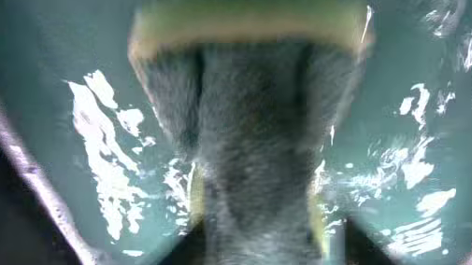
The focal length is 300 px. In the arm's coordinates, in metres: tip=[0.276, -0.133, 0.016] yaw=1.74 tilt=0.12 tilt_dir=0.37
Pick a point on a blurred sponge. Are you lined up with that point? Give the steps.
Blurred sponge: at (253, 169)
Spot straight below the gripper: (274, 229)
Gap right in the image ≈ -0.005 m
Gap up in the image ≈ 0.028 m
Image right, in the arm's axes = (cos(yaw), sin(yaw)) = (cos(1.74), sin(1.74)) = (-0.168, 0.986)
Image up, in the arm's axes = (-sin(yaw), cos(yaw)) = (-0.986, -0.168)
Move = gap right × image right + gap up × image up = -0.005 × (-0.168, 0.986) + 0.028 × (-0.986, -0.168) = (-0.027, -0.010) m
New position = tip + move = (0.276, -0.133) + (-0.027, -0.010) = (0.249, -0.143) m
Length of the move = √((-0.027)² + (-0.010)²) = 0.029 m
Lined up (within 0.02 m)? 0.029 ≥ 0.02, so no
